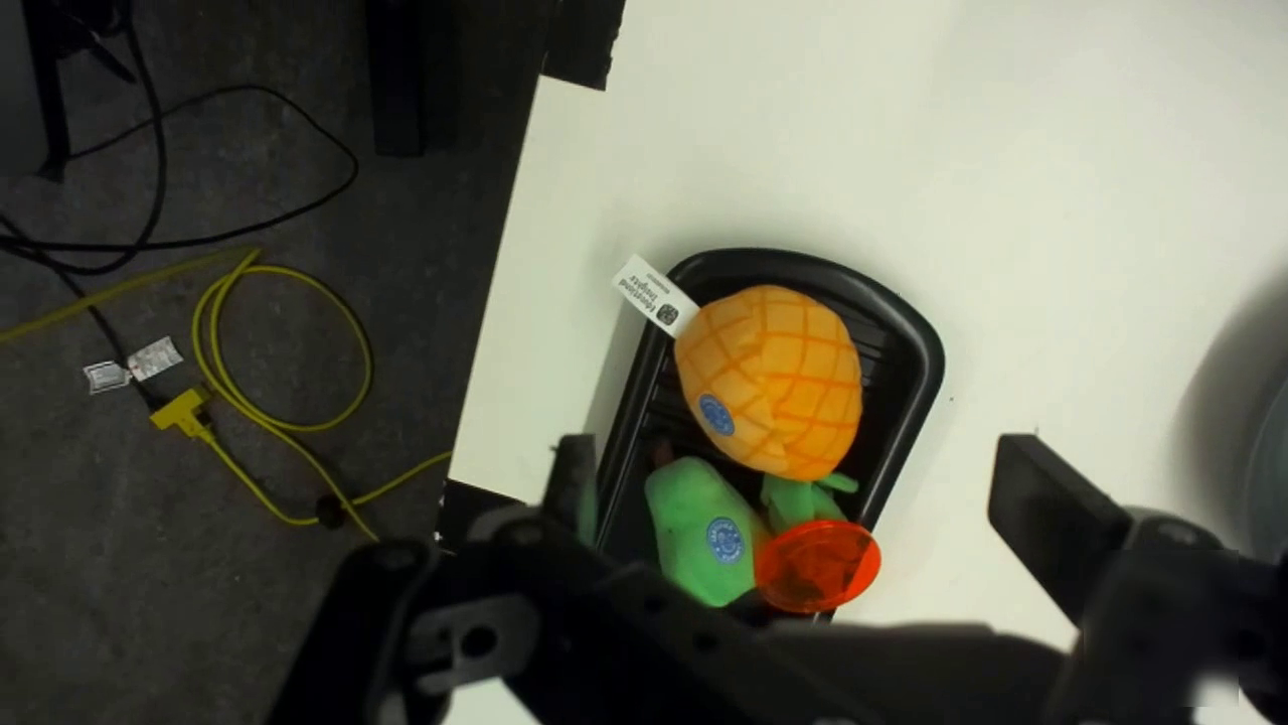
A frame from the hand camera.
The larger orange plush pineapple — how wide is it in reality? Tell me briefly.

3.2in

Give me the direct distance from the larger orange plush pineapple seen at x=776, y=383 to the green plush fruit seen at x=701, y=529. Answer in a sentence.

It's about 4.1in.

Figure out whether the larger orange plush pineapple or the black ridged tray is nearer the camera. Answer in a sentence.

I'd say the larger orange plush pineapple.

